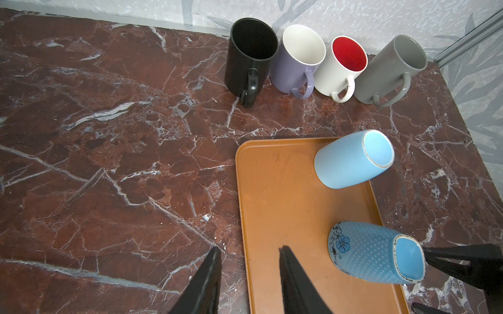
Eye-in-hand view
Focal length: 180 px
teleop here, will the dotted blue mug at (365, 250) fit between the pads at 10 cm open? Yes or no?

yes

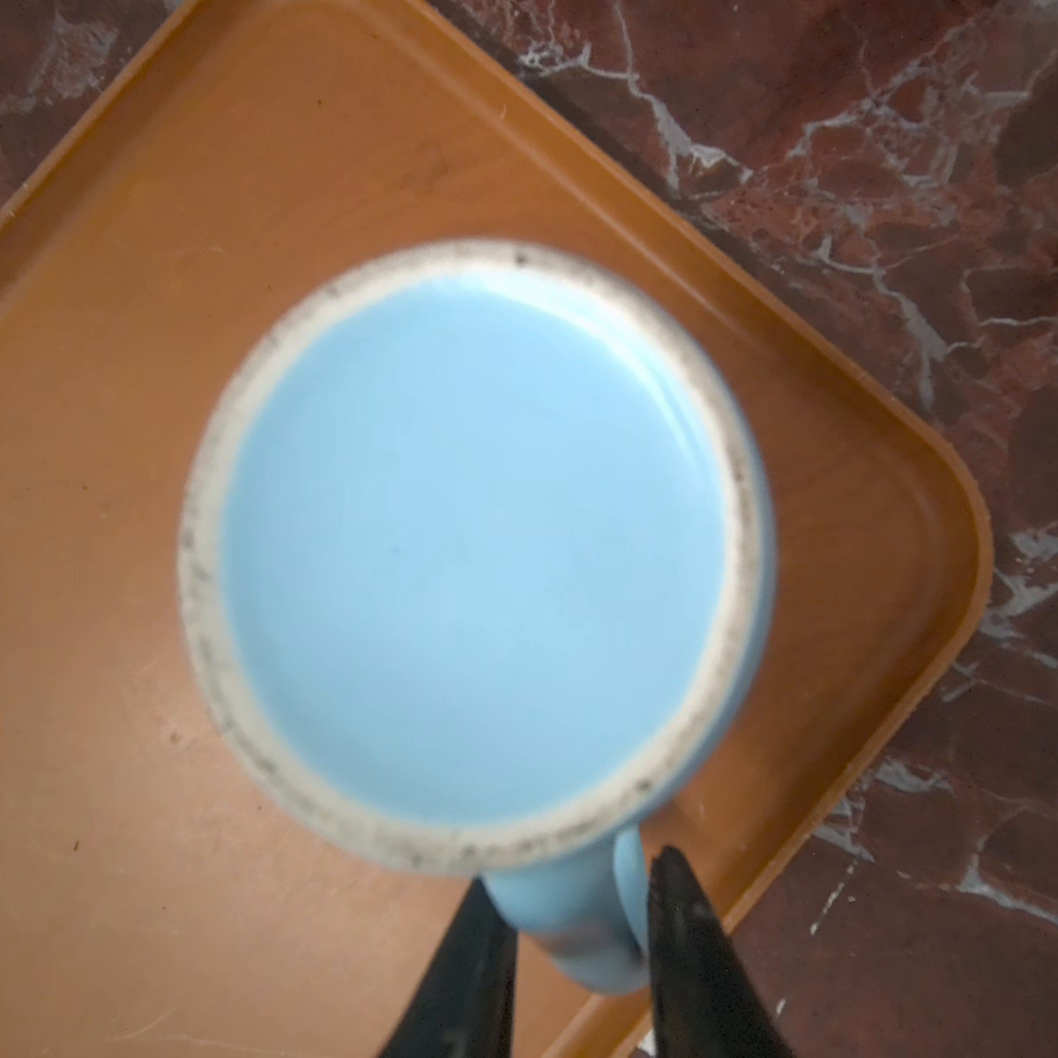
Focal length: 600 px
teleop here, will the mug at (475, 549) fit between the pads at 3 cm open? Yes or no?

no

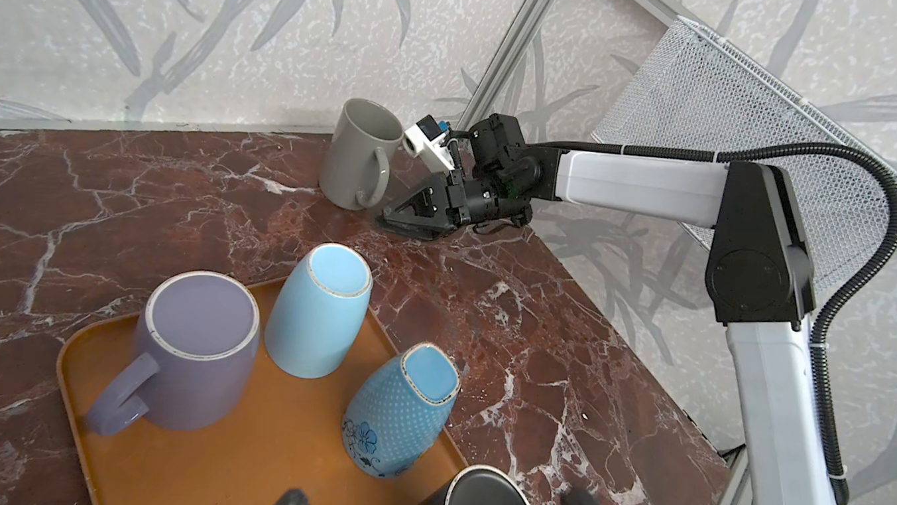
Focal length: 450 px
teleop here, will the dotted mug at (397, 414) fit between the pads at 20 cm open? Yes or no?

yes

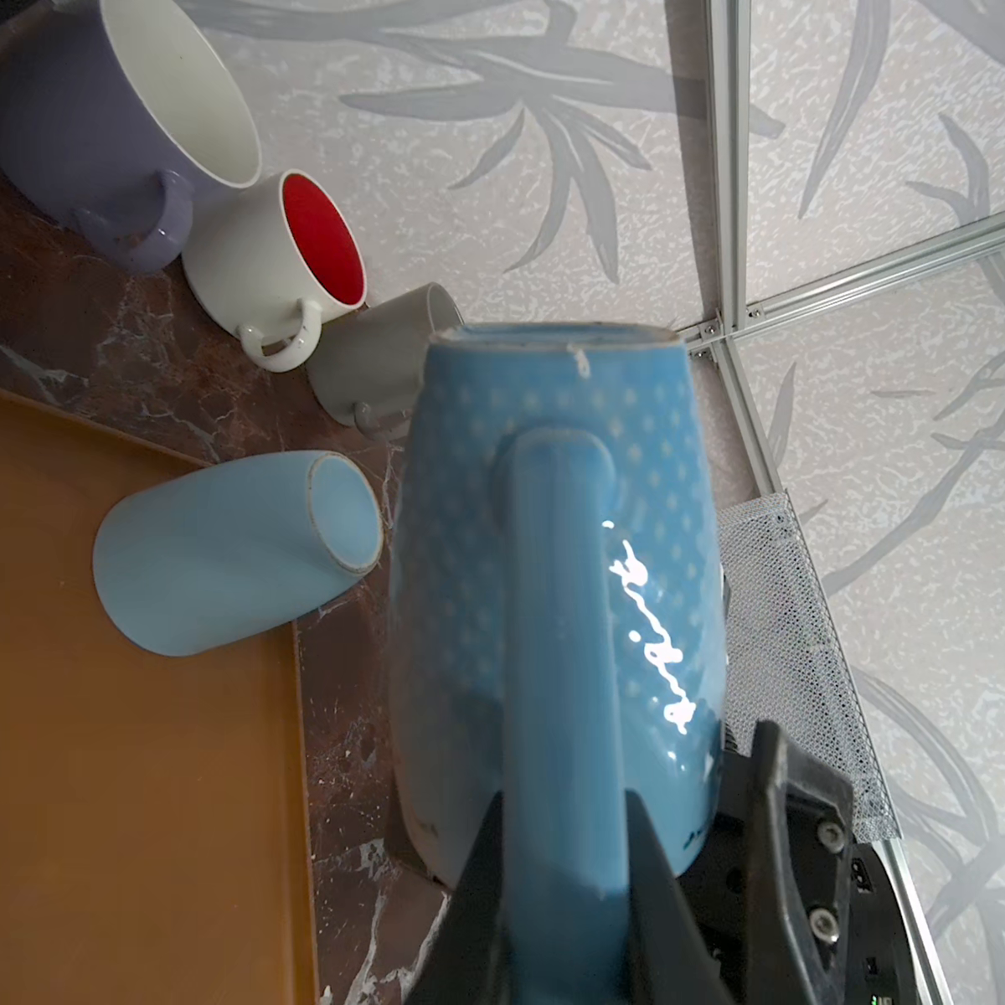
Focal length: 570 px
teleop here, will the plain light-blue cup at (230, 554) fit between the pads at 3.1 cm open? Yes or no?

no

